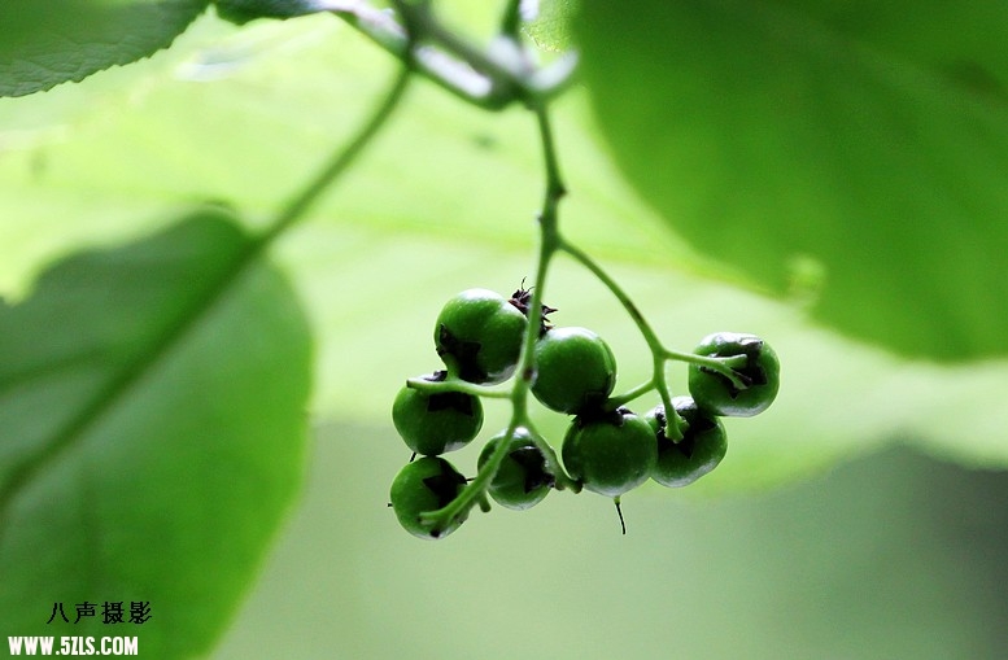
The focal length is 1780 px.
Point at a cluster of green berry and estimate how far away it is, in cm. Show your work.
Pixel: (574, 393)
Edges: (395, 424), (776, 393)
Apparent size = √((776 - 395)² + (424 - 393)²) = 382 px
Physical size ≈ 3.2 cm
Depth = focal length × physical size / apparent size = 1780 × 3.2 / 382 = 14.9 cm
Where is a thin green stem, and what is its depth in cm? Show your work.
Pixel: (526, 353)
Edges: (463, 516), (545, 108)
Apparent size = √((545 - 463)² + (516 - 108)²) = 416 px
Physical size ≈ 3.4 cm
Depth = focal length × physical size / apparent size = 1780 × 3.4 / 416 = 14.5 cm
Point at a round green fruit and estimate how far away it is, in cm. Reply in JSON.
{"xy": [480, 336], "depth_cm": 14.7}
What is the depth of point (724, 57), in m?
0.17
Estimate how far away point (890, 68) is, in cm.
17.3
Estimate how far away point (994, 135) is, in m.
0.18
